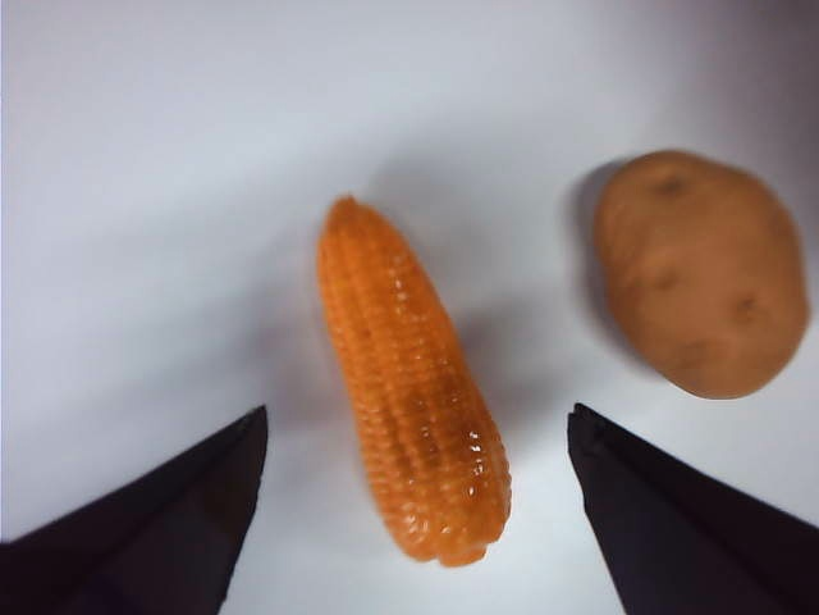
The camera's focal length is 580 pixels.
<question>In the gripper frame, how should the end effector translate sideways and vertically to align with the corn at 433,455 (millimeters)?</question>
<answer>Right: 5 mm; down: 38 mm.</answer>
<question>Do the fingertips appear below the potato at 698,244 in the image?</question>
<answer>Yes.</answer>
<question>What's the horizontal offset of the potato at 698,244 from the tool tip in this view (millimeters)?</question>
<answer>Right: 92 mm.</answer>
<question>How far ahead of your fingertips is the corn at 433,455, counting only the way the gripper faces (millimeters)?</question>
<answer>44 mm.</answer>
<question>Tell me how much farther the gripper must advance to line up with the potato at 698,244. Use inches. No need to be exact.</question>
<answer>3 in.</answer>
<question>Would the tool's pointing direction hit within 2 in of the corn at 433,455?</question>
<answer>Yes.</answer>
